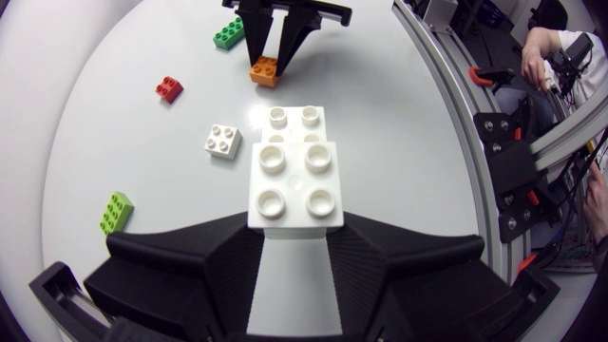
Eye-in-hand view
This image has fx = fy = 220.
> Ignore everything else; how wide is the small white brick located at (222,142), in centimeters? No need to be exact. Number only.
4
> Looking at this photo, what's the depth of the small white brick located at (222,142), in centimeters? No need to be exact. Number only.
22
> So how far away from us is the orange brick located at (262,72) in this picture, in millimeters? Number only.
244
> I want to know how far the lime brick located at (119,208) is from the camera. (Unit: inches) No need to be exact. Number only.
8
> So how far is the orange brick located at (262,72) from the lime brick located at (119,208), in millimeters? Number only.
252
